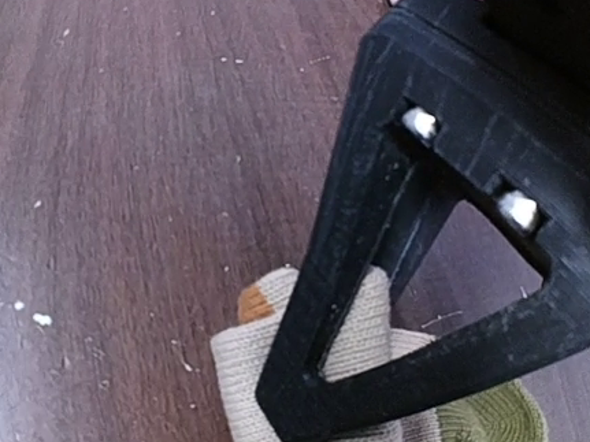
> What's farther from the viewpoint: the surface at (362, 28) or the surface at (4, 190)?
Of the surface at (362, 28) and the surface at (4, 190), the more remote from the camera is the surface at (362, 28).
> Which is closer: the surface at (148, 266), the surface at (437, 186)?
Of the surface at (148, 266) and the surface at (437, 186), the lower depth value goes to the surface at (437, 186).
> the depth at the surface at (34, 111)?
The photo places the surface at (34, 111) at a depth of 12.6 centimeters.
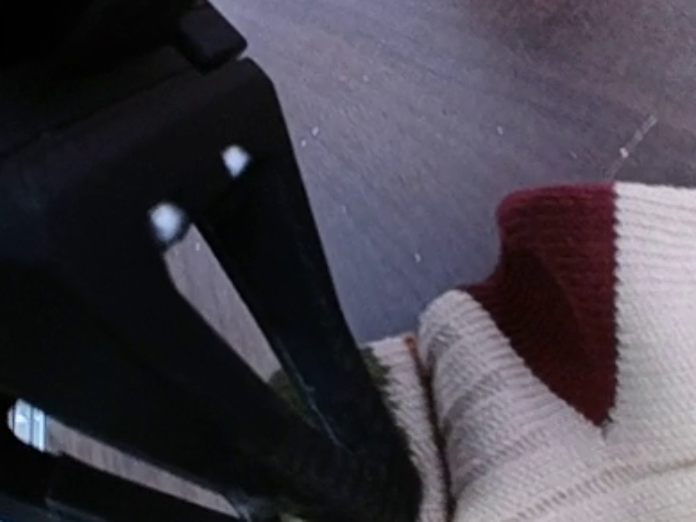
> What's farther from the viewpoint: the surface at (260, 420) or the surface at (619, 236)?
Of the surface at (260, 420) and the surface at (619, 236), the more remote from the camera is the surface at (619, 236).
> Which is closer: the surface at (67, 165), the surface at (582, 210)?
Of the surface at (67, 165) and the surface at (582, 210), the lower depth value goes to the surface at (67, 165).
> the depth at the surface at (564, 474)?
The photo places the surface at (564, 474) at a depth of 8.3 centimeters.
